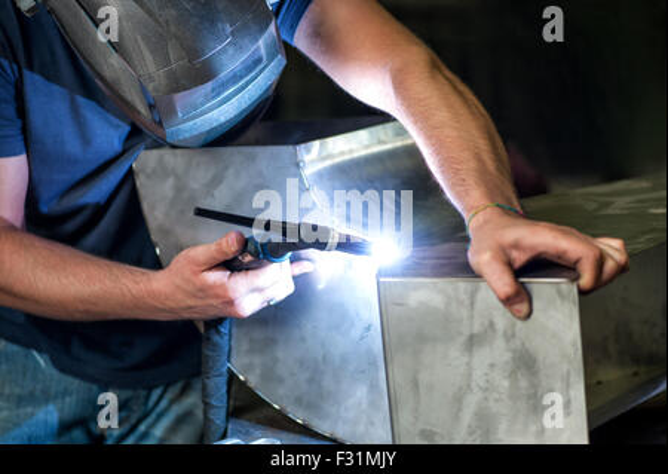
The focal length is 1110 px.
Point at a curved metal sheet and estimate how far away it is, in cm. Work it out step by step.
Pixel: (322, 317)
Endpoints: (227, 147), (373, 442)
Apparent size = √((373 - 227)² + (442 - 147)²) = 329 px
True size ≈ 34.1 cm
Distance from the camera = focal length · true size / apparent size = 1110 · 34.1 / 329 = 115.0 cm
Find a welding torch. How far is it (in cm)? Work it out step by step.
Pixel: (251, 262)
Endpoints: (204, 437), (302, 223)
Apparent size = √((302 - 204)² + (437 - 223)²) = 235 px
True size ≈ 23.6 cm
Distance from the camera = focal length · true size / apparent size = 1110 · 23.6 / 235 = 111.5 cm
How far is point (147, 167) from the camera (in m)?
1.222
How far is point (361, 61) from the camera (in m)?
1.305
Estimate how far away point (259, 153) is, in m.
1.151
